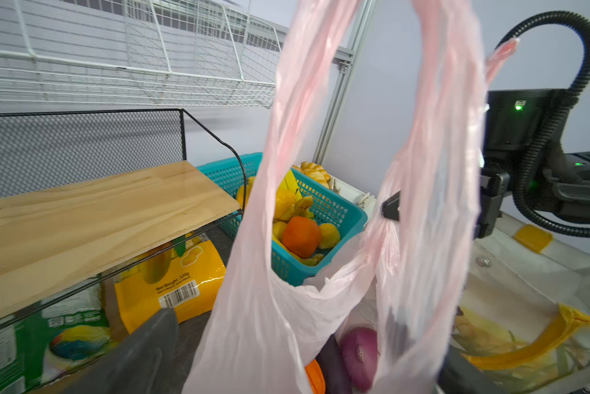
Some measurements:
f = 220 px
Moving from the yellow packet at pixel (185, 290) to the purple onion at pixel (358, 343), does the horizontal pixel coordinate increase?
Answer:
Yes
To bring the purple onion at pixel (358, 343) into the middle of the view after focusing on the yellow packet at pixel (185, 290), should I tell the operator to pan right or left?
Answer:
Right
